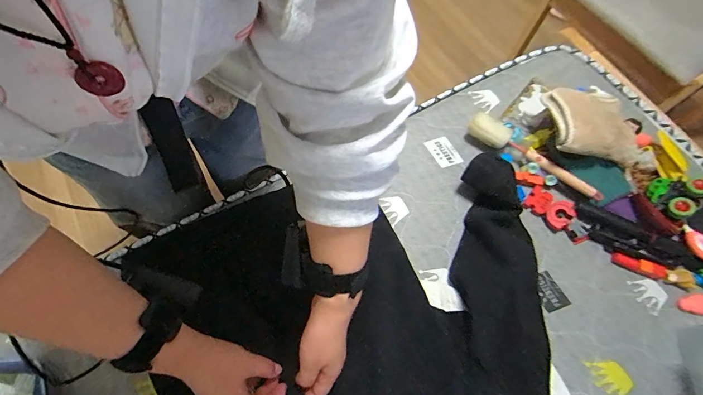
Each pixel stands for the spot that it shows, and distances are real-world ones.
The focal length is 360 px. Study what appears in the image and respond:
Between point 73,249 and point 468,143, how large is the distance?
66.1 cm

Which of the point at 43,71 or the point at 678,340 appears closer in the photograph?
the point at 43,71

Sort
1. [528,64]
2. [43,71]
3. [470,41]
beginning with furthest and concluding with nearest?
1. [470,41]
2. [528,64]
3. [43,71]

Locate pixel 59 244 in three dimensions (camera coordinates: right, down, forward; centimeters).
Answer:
(-23.5, 3.7, 29.0)

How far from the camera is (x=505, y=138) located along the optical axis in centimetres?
68.4

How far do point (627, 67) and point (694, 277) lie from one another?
26.22 inches

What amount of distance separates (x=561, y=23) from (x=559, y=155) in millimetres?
1048

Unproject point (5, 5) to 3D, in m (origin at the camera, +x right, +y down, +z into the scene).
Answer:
(-0.146, -0.081, 0.152)

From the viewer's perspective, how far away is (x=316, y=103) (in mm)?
239

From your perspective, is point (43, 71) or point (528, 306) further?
point (528, 306)

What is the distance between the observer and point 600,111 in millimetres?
639

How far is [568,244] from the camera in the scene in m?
0.656

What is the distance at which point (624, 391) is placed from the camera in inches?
22.10

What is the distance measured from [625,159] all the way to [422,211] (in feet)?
1.200

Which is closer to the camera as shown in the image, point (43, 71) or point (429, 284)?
point (43, 71)

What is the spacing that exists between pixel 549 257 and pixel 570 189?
14.1cm

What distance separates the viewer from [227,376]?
0.363 metres

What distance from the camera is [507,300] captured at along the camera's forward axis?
586 mm

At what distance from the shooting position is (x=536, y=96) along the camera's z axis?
0.791 m

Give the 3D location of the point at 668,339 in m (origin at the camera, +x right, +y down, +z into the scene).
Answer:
(0.521, 0.233, 0.595)

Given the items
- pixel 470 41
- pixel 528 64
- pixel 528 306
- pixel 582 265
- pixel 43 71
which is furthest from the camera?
pixel 470 41

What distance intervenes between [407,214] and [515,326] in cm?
25.7

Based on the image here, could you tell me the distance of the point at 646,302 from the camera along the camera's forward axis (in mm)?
619
